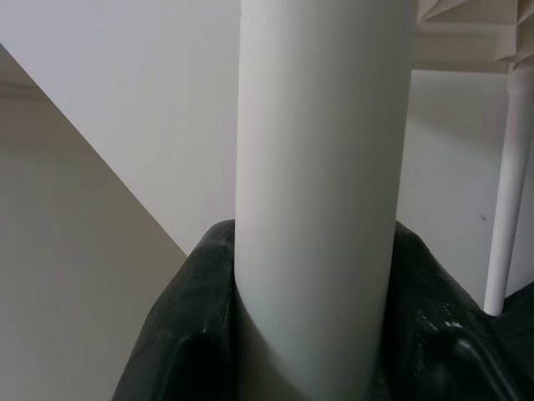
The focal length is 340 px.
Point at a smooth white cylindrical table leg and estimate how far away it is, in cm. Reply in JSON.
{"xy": [325, 64], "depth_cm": 5.5}
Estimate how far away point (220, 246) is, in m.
0.070
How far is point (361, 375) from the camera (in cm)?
6.4
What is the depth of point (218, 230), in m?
0.077
